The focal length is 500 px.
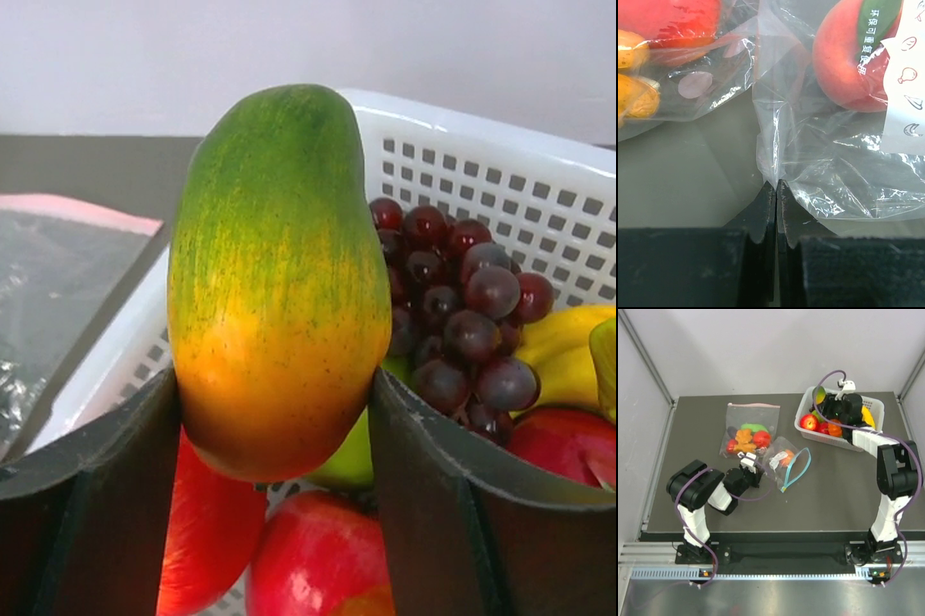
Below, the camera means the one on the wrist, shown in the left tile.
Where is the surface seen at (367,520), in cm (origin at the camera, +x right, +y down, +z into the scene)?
(2.3, 8.3, 19.5)

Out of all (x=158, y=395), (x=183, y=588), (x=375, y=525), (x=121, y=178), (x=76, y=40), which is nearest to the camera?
(x=158, y=395)

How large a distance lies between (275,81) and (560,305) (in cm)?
23.0

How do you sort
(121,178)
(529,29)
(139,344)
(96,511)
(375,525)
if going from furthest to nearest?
(121,178), (529,29), (139,344), (375,525), (96,511)

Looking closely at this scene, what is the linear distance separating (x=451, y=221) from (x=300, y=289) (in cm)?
14.8

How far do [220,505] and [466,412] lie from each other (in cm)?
9.6

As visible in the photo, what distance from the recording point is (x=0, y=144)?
0.471 meters

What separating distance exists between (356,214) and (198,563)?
12.7 centimetres

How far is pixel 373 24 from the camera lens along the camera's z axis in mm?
286

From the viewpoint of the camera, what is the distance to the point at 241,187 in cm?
12.1

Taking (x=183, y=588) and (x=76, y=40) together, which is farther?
(x=76, y=40)

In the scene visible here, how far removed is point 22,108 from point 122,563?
47.0 cm

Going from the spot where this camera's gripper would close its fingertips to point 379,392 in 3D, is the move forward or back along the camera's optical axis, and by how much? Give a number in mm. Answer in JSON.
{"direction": "back", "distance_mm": 20}

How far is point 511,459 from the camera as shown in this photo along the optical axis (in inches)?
3.37

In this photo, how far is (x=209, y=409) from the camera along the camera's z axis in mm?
120

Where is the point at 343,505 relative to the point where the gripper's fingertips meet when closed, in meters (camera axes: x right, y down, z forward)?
(0.023, 0.058, 0.054)

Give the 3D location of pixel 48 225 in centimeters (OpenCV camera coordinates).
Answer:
(-21.0, -6.7, 39.7)

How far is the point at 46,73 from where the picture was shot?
38.7 cm

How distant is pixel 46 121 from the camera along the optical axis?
0.444 m

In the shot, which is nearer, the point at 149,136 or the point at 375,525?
the point at 375,525

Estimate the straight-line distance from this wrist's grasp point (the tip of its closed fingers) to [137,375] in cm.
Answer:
10.3

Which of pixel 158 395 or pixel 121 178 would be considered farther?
pixel 121 178

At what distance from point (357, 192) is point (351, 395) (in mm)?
54

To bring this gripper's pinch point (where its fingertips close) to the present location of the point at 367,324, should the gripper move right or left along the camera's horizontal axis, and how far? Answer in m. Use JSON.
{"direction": "right", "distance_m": 0.024}

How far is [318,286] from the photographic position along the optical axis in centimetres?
11.6

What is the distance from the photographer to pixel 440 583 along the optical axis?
0.080m

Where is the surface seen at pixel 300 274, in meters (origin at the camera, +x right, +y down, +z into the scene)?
(-0.002, -0.008, 0.116)
